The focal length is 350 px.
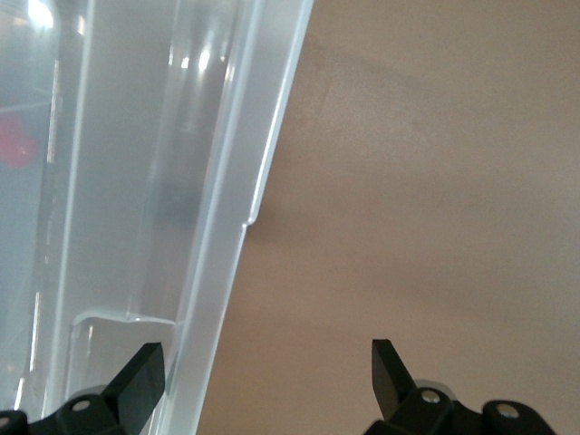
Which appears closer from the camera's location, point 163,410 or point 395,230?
point 163,410

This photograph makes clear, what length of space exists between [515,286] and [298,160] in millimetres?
260

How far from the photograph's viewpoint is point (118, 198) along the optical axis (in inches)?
11.09

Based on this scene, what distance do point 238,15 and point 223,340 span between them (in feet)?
0.928

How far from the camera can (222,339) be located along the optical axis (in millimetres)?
342

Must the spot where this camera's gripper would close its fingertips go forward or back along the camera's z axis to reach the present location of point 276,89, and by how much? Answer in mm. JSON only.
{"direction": "forward", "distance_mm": 40}

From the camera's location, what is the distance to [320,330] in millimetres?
349

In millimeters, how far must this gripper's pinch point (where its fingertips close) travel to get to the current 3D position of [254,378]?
224

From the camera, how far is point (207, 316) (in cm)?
22.5

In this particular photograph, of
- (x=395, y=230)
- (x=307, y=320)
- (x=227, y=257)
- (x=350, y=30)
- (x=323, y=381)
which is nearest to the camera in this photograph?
(x=227, y=257)

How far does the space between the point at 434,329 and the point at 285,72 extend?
0.296 metres

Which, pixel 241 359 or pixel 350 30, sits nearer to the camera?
pixel 350 30

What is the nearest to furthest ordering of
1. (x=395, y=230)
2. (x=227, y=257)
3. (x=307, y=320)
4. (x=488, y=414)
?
(x=488, y=414) → (x=227, y=257) → (x=395, y=230) → (x=307, y=320)

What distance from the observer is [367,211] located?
314 millimetres

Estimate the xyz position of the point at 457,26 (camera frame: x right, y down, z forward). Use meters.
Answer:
(0.129, -0.151, 0.273)

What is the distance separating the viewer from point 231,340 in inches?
13.52

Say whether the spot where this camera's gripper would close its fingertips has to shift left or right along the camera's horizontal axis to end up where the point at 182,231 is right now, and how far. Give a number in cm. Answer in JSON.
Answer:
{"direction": "left", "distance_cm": 8.2}

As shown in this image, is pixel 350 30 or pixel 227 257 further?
pixel 350 30

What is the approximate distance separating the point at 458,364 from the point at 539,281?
0.122 m

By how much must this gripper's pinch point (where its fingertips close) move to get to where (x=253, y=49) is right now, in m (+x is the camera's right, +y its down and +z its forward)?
(-0.011, -0.155, 0.031)

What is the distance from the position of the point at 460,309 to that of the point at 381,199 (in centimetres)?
15.2

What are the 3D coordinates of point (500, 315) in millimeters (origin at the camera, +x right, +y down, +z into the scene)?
(219, 102, 365)

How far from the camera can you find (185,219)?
29.3 cm

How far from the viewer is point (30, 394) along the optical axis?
32.2 centimetres

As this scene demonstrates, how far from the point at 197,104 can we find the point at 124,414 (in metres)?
0.217

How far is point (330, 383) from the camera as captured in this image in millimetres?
371

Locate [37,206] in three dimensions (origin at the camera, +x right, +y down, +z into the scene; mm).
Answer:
(-203, -10, 276)
